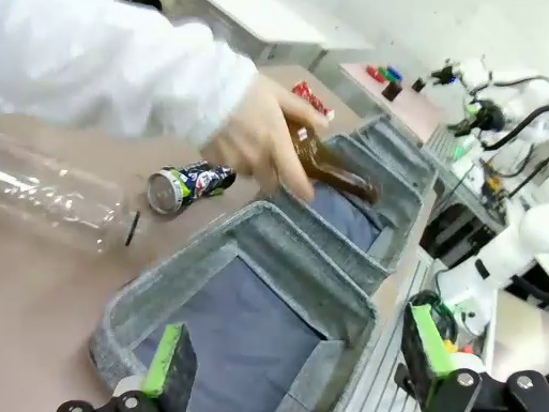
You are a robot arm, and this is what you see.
How far does point <247, 181> lie from the point of view of this shot? Measure in centimeters. Answer: About 64.0 centimeters
Need depth of point <395, 108> from the camera. Measure in centimeters. Answer: About 200.4 centimeters
what is distance of point <147, 365> to the camera
Measure in centimeters. Answer: About 34.4 centimeters
In this picture, how far from the camera is point <430, 36>? Measure in centimeters. Answer: About 321.9 centimeters
distance from point <147, 365> to point <147, 249>? Measure in centimeters. Answer: About 14.9 centimeters
depth of point <46, 392>
Measure in centimeters. Answer: About 28.0 centimeters
how far point <46, 392> from point <500, 336>
Measure in centimeters. Answer: About 109.7 centimeters
How far off is point <247, 181> from point <430, 36>? Measure in centimeters. Answer: About 337.2 centimeters
